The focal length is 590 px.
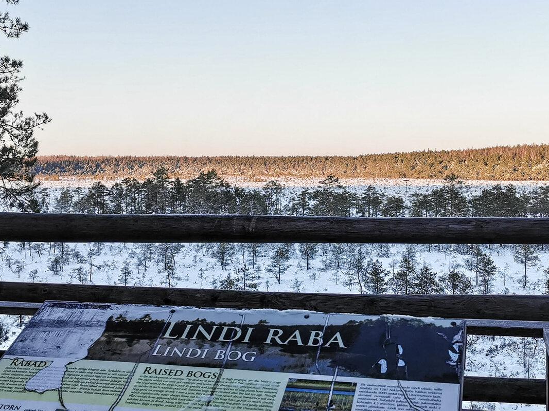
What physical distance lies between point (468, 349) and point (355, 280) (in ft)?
19.0

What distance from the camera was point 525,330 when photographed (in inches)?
81.3

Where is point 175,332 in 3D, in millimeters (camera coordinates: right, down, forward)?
(-305, 392, 1827)

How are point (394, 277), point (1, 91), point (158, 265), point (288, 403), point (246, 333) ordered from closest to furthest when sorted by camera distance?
point (288, 403) → point (246, 333) → point (1, 91) → point (394, 277) → point (158, 265)

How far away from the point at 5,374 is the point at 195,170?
1367 inches

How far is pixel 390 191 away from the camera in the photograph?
108 ft

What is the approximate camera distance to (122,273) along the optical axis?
22930 mm

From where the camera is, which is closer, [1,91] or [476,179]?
[1,91]

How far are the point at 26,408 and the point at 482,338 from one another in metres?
18.3

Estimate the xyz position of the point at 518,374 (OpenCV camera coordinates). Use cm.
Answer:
(607, 419, 1438)

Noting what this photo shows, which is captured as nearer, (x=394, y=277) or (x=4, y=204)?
(x=4, y=204)

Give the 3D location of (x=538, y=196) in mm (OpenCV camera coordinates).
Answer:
(11465, -389, 25076)

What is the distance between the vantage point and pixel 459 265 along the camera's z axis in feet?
72.0

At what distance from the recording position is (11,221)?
3.14 meters

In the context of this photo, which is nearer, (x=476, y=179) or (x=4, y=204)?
(x=4, y=204)

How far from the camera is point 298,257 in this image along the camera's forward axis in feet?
82.1

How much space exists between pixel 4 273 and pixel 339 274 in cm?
1249

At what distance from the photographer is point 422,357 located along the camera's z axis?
1.60m

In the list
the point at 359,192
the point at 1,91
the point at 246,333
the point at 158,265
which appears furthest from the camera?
the point at 359,192

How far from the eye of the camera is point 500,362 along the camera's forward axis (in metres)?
15.0

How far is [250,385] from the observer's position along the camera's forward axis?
1567mm

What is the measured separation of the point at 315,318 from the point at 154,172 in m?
30.0

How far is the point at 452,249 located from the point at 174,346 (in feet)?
83.6
